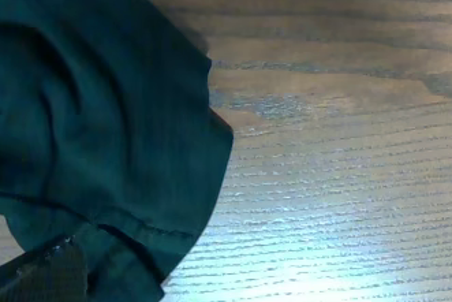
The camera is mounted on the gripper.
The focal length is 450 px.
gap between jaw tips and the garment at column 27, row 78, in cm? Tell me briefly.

13.1cm, roughly.

